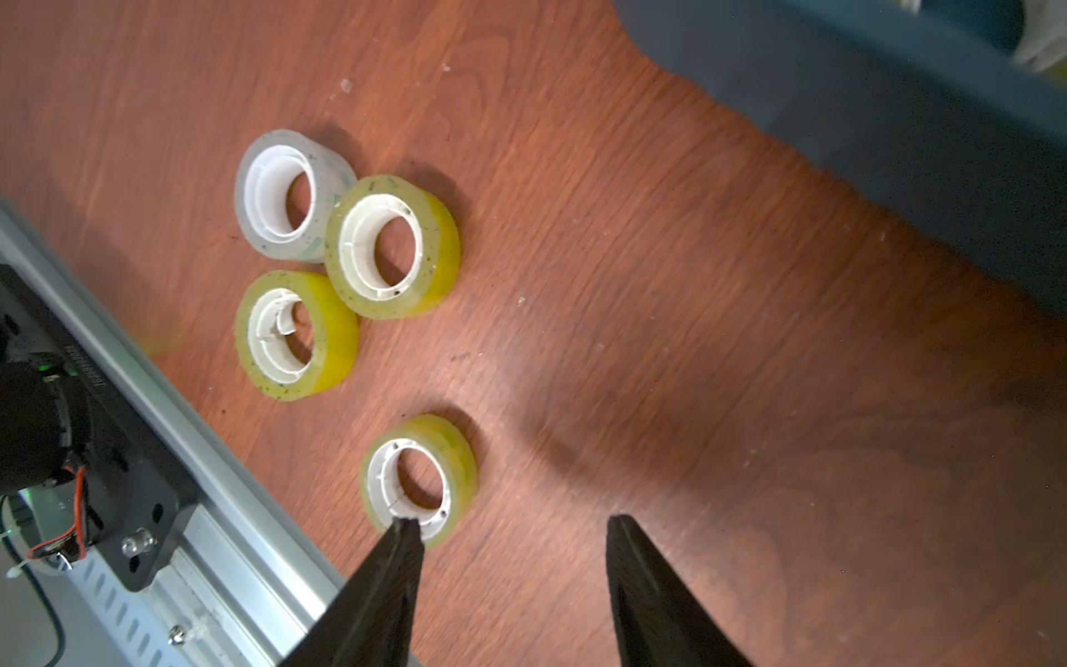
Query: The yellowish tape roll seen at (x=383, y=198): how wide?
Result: 0.050 meters
